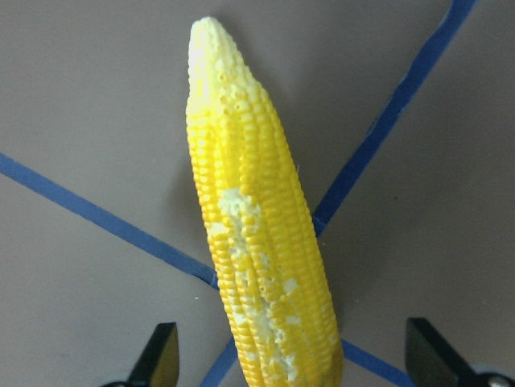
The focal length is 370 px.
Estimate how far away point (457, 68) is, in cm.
18.3
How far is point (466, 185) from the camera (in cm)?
19.7
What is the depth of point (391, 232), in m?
0.20
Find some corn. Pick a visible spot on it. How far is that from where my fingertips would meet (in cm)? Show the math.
Where the fingertips would meet: at (288, 329), depth ≈ 16.0 cm
Corn: at (272, 282), depth ≈ 16.0 cm
Ahead = object depth − fingertip depth = 16.0 − 16.0 = 0.0 cm
Right of the fingertips ≈ -0.7 cm
Down from the fingertips ≈ -2.0 cm
Straight-line distance = √(ahead² + right² + down²) = √(0.0² + (-0.7)² + (-2.0)²) = 2.1 cm
